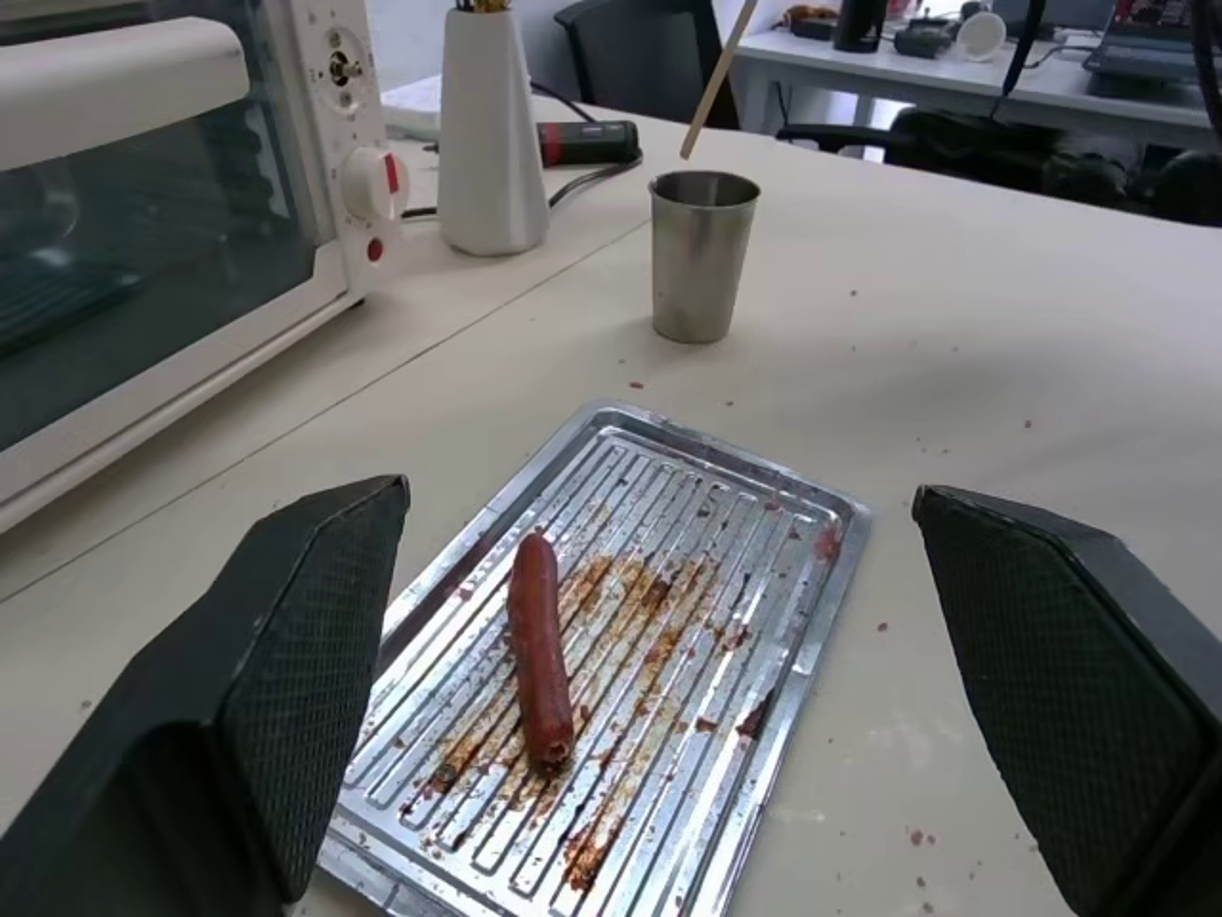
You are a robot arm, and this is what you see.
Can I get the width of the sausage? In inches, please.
Roughly 0.6 in.
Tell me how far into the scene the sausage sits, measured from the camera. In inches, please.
The sausage sits about 10.0 in away.
